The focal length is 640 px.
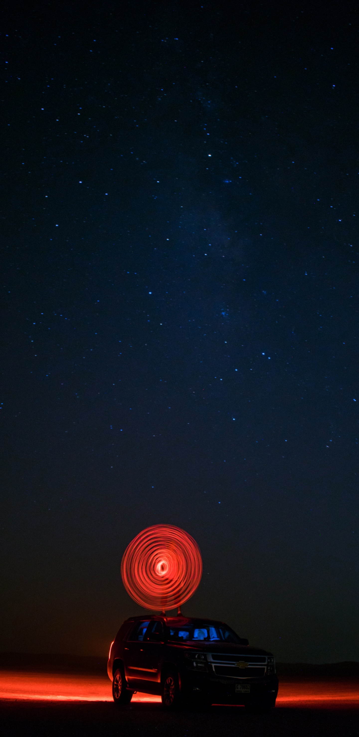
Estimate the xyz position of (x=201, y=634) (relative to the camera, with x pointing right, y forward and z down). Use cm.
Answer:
(41, 1185, 495)

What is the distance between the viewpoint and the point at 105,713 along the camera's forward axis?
1038 cm

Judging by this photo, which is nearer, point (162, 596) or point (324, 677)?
point (162, 596)

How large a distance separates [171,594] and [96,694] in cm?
788

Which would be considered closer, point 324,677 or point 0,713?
point 0,713

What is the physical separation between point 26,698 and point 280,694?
8.28 meters

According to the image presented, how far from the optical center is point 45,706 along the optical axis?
436 inches

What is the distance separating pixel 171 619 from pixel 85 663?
58662 millimetres

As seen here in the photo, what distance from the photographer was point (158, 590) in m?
24.3

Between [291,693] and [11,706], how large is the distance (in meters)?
10.9

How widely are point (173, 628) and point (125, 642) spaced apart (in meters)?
1.52

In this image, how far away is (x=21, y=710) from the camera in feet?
33.8

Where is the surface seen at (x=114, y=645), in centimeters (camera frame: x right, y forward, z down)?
(-132, 1301, 566)

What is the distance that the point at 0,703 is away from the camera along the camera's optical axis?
11.4 meters

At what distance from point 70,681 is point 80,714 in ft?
51.8

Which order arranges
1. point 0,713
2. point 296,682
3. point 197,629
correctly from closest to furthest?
point 0,713, point 197,629, point 296,682

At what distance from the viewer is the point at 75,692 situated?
16859mm

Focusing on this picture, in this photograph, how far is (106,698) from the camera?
14.9 m

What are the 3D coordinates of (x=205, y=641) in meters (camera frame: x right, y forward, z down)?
(0.46, 11.60, 4.96)

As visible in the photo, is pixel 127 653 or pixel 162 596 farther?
pixel 162 596

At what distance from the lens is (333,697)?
1761cm

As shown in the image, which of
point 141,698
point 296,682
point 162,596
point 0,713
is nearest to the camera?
point 0,713

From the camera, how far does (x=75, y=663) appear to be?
60.4m
